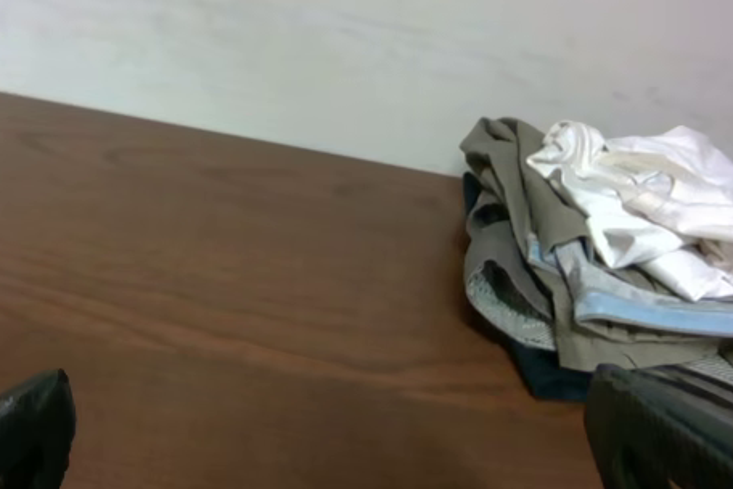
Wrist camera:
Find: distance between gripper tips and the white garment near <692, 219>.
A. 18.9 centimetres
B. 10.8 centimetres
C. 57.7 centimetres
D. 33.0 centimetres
D. 33.0 centimetres
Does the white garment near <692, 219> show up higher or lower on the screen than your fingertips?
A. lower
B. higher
B. higher
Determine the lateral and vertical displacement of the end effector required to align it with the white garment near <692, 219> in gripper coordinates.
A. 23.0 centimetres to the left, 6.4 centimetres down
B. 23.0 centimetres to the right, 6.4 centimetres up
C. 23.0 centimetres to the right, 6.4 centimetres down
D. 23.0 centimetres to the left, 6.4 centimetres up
C. 23.0 centimetres to the right, 6.4 centimetres down
